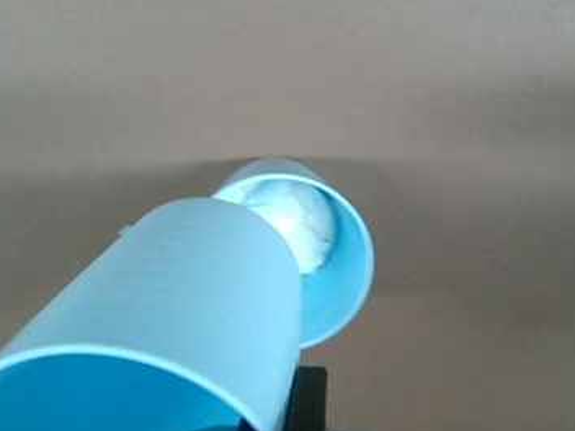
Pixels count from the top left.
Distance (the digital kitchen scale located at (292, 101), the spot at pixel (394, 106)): digital kitchen scale not visible
blue cup position in the image: (138, 351)
